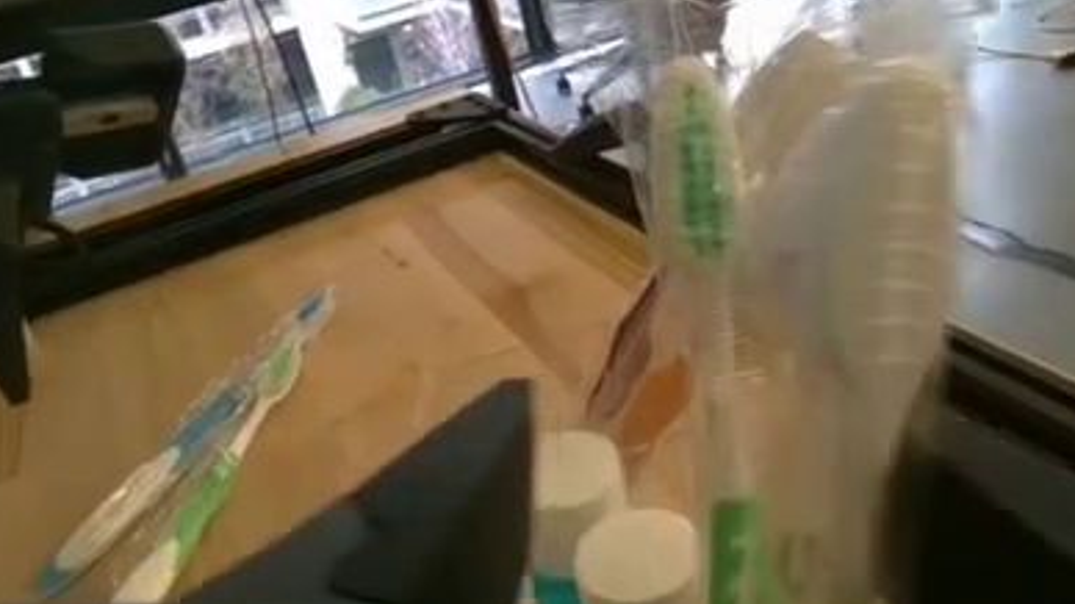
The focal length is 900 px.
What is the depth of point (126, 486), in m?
0.343
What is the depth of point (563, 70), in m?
3.264
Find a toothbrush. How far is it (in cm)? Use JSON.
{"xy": [228, 397], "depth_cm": 39.5}
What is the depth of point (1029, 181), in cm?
215.7
